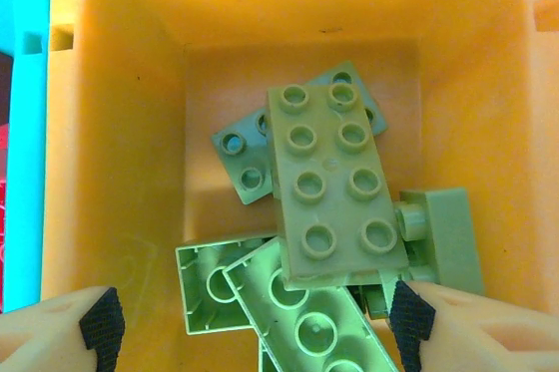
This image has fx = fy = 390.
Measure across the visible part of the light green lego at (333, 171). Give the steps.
True size ≈ 6.2 cm
Opposite edges: (323, 86), (348, 285)
Apparent size = √((348 - 323)² + (285 - 86)²) = 201 px
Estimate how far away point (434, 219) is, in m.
0.10
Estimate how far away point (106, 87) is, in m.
0.11
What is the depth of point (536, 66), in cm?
8.4
